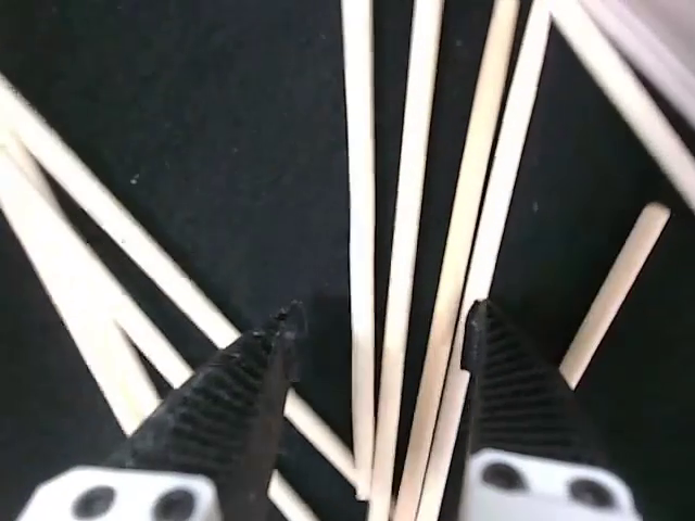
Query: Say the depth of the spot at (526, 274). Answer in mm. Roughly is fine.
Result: It's about 123 mm away.
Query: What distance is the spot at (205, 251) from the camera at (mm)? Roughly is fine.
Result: I'd say 121 mm.
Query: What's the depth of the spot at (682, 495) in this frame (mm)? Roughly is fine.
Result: About 142 mm from the camera.
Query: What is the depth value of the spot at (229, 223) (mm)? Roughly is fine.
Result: The depth is 119 mm.
